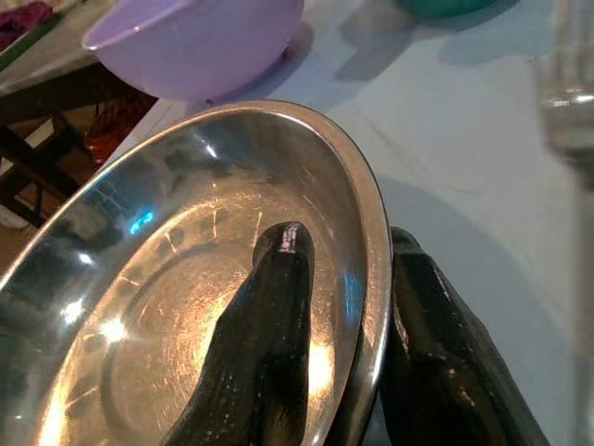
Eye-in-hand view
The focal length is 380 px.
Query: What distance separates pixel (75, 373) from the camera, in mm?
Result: 159 millimeters
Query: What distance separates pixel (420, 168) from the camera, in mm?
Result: 133 millimeters
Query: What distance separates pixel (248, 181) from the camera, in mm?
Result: 167 millimeters
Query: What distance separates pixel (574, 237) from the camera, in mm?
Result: 99 millimeters
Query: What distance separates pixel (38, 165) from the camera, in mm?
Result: 1258 millimeters
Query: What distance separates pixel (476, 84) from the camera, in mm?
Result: 145 millimeters
